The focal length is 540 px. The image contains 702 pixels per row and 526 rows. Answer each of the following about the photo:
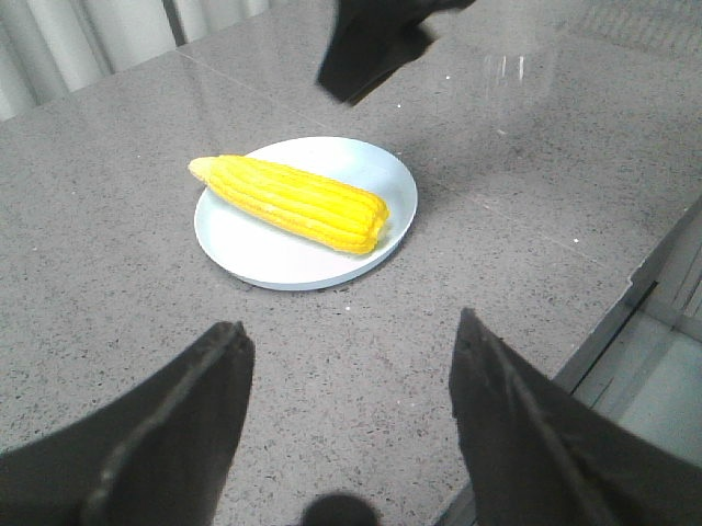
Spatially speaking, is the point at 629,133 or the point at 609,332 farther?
the point at 629,133

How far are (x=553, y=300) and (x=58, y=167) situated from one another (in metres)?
0.487

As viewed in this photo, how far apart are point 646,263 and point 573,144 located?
0.150 metres

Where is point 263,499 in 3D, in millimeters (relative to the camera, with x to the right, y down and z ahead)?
(-48, 141, 294)

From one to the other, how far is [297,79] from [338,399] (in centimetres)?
43.0

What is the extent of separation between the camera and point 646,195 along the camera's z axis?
1.448ft

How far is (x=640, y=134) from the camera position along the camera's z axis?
19.80 inches

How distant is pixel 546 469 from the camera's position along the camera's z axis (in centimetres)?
7.7

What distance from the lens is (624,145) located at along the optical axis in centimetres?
49.2

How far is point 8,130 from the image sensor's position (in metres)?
0.615

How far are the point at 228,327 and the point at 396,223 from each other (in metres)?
0.329

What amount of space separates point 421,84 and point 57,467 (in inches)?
23.27

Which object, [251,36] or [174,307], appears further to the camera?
[251,36]

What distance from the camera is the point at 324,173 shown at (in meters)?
0.500

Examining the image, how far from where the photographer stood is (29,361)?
1.231 ft

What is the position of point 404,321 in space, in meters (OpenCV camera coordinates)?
(0.036, 0.057, 0.371)

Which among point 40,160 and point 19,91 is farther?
point 19,91

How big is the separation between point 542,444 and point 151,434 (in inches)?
2.18

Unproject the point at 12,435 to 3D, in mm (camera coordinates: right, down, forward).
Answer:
(-210, 122, 334)

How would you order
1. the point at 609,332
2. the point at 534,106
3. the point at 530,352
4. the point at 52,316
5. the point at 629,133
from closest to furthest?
the point at 530,352, the point at 609,332, the point at 52,316, the point at 629,133, the point at 534,106

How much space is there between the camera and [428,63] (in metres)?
0.645

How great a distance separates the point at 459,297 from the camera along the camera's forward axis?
382 millimetres

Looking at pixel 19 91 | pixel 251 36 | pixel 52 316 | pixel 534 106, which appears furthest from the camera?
pixel 251 36
